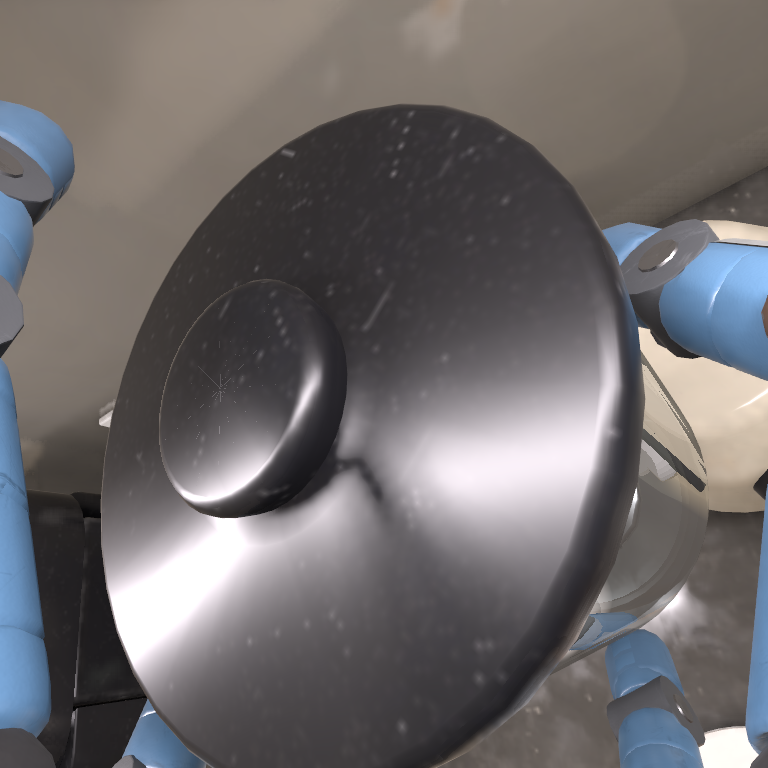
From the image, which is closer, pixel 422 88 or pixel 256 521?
pixel 256 521

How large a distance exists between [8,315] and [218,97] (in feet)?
0.946

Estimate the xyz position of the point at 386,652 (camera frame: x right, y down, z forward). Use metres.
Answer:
(0.000, 0.044, 0.095)

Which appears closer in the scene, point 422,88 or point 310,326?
point 310,326

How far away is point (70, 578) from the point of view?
1.844 feet

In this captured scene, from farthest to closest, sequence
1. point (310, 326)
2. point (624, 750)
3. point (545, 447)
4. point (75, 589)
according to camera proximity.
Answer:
point (75, 589)
point (624, 750)
point (310, 326)
point (545, 447)

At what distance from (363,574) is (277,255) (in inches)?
3.05

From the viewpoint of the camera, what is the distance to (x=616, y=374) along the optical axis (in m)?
0.086

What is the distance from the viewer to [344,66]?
319 mm

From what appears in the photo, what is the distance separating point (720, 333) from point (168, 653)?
4.99 inches

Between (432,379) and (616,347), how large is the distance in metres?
0.031

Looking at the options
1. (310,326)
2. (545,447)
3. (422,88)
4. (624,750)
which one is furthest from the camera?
(422,88)

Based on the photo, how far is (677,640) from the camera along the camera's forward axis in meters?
0.399

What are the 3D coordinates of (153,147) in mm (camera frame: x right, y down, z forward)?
(-137, -140, 346)

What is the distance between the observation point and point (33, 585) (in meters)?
0.062

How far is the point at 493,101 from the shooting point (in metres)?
0.355

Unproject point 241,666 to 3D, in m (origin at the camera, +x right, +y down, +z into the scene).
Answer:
(-0.028, 0.055, 0.114)

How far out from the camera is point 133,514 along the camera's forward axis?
0.150 m

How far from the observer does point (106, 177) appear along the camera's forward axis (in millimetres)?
360

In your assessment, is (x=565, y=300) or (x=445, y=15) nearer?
(x=565, y=300)

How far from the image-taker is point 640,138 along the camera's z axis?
0.400 m

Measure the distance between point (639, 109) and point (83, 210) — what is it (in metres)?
0.367

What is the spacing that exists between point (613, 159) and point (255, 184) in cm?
34.2
